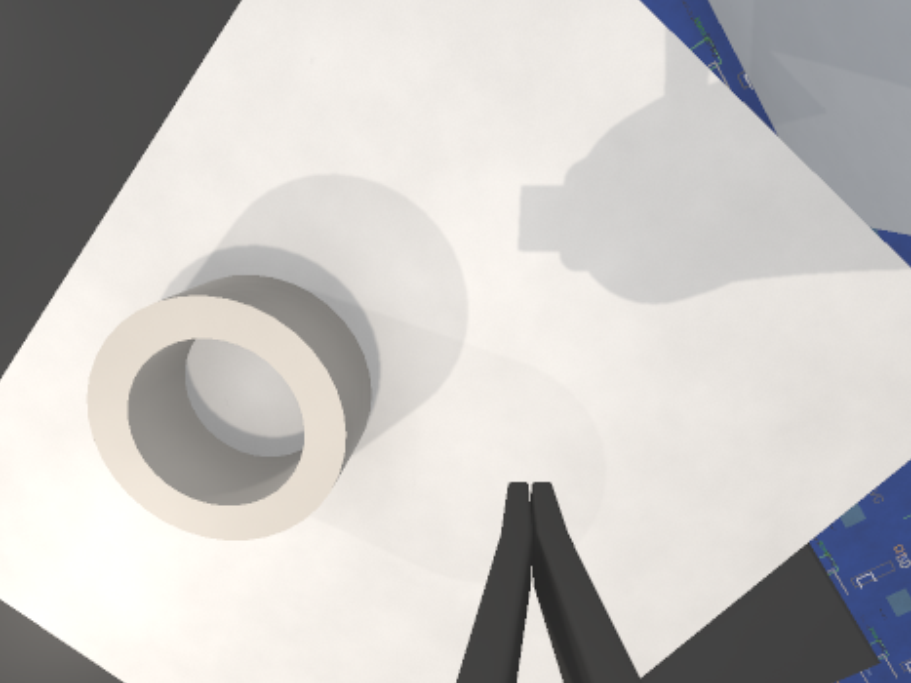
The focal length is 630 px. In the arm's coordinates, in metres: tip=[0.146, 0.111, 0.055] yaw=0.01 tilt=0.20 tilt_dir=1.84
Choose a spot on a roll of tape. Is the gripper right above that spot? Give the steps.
Roll of tape: at (178, 441)
Going straight down, the gripper lands at: (524, 339)
Gap right in the image ≈ -0.161 m
Gap up in the image ≈ -0.044 m
Image right, in the arm's axes = (cos(yaw), sin(yaw)) = (cos(0.01), sin(0.01)) = (1.000, 0.010)
Image up, in the arm's axes = (-sin(yaw), cos(yaw)) = (-0.010, 1.000)
Move = gap right · image right + gap up · image up = -0.161 · (1.000, 0.010) + (-0.044) · (-0.010, 1.000) = (-0.161, -0.046) m
Target = tip + move = (0.146, 0.111) + (-0.161, -0.046) = (-0.015, 0.065) m
Length of the move = √((-0.161)² + (-0.046)²) = 0.167 m
Lined up (within 0.02 m)? 0.167 ≥ 0.02, so no
